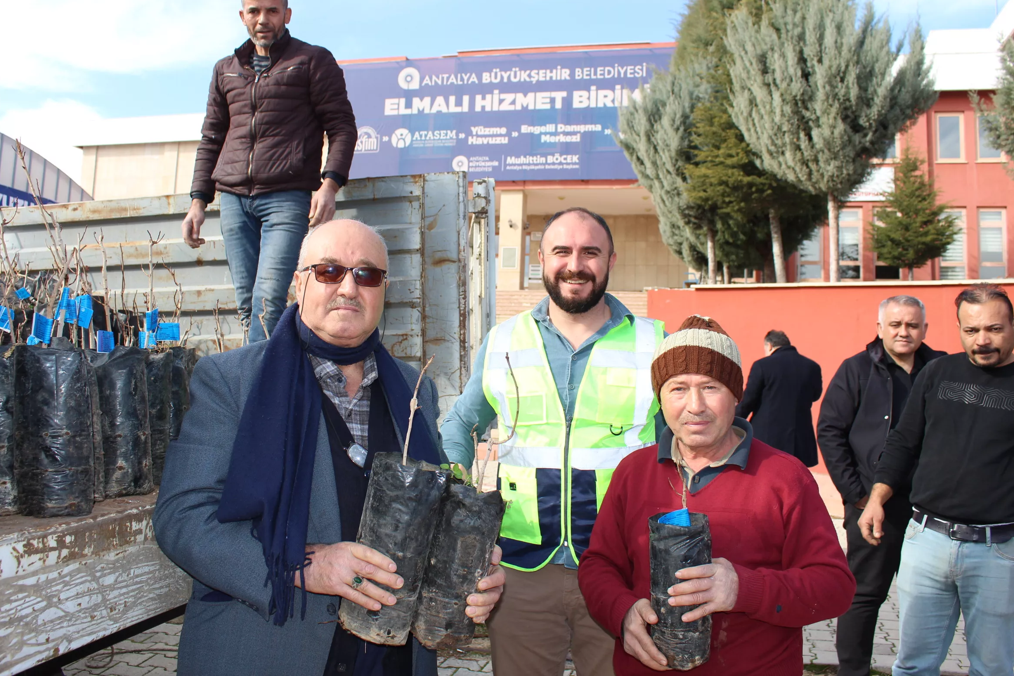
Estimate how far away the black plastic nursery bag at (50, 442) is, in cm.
161.0
